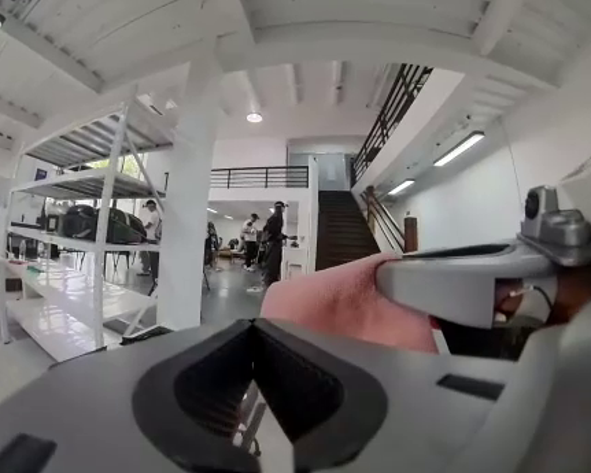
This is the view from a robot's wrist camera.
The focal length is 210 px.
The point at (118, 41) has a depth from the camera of 1.0 metres.
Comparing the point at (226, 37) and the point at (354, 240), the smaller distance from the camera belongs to the point at (226, 37).
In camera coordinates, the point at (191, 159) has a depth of 1.2 metres.
